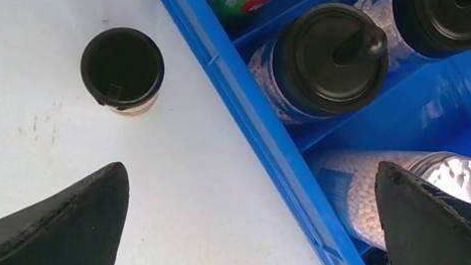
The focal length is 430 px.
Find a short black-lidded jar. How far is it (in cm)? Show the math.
Position in the image: (122, 69)
Opposite edges: (83, 51), (160, 86)
Size in pixels = √((160 − 83)² + (86 − 51)²) = 85 px
Actual size ≈ 4.1 cm
Depth = focal length × actual size ÷ size in pixels = 430 × 4.1 ÷ 85 = 20.7 cm
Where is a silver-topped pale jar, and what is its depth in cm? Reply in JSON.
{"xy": [465, 182], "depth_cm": 20.5}
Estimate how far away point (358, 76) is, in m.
0.24
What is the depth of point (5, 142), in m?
0.29
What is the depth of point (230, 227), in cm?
33.3
